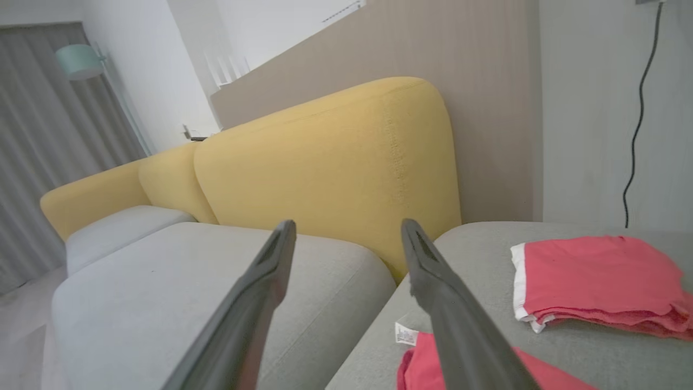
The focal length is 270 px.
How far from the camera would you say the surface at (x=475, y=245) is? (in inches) approx. 18.3in
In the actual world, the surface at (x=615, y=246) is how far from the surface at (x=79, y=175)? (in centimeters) approx. 353.3cm
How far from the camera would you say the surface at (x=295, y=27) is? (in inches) approx. 48.1in
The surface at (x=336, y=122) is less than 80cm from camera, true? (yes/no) yes
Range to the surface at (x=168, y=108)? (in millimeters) approx. 1837mm
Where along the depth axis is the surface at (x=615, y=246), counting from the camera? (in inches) approx. 12.4in
